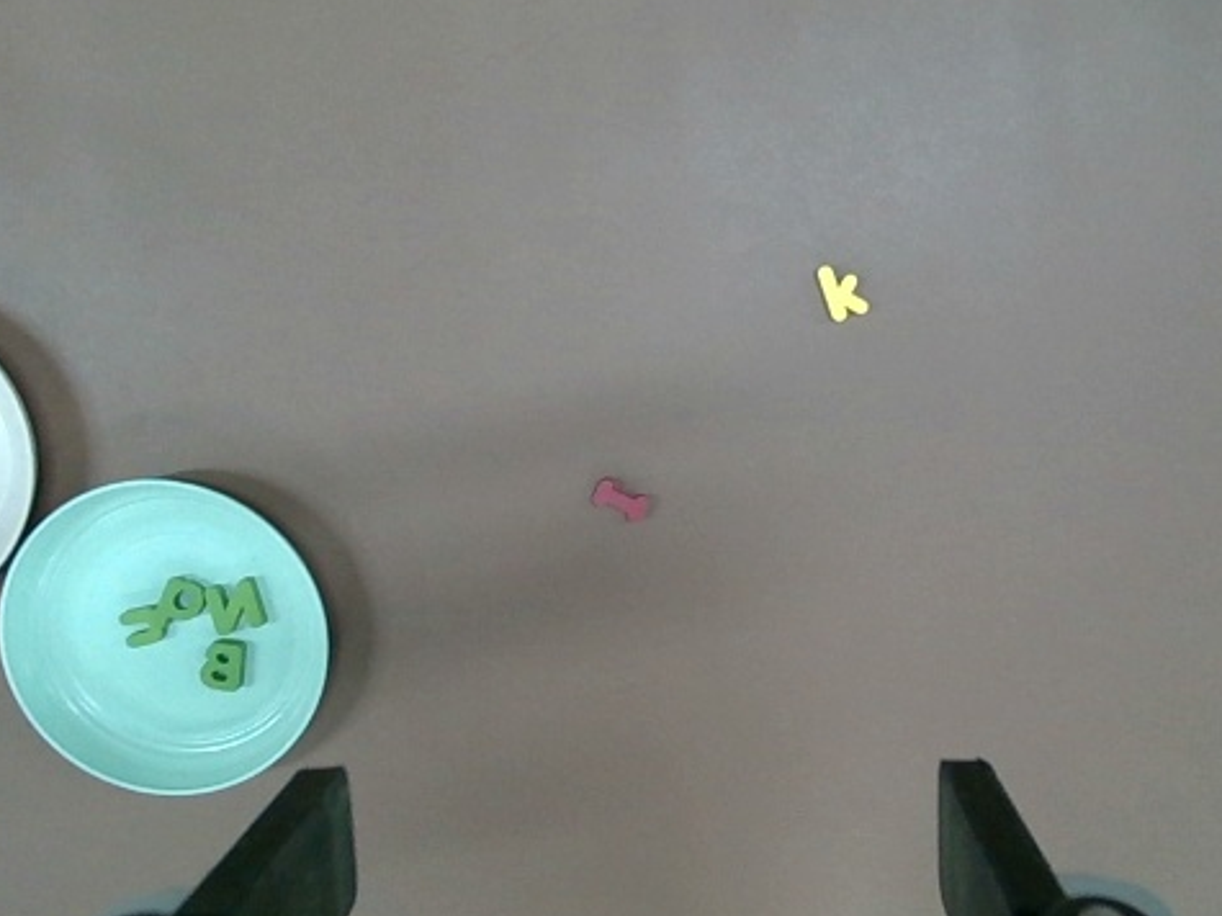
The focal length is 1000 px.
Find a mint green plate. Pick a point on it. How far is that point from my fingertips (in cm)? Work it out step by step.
Where the fingertips would meet: pixel (647, 778), depth: about 16.4 cm
Mint green plate: pixel (132, 714), depth: about 62.0 cm
Forward = object depth - fingertip depth = 62.0 - 16.4 = 45.6 cm
Right of the fingertips: about -35.4 cm
Down from the fingertips: about 12.7 cm
Distance = sqrt(forward^2 + right^2 + down^2) = sqrt(45.6^2 + (-35.4)^2 + 12.7^2) = 59.1 cm
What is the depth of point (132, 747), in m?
0.617
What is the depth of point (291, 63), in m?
0.572
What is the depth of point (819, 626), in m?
0.623
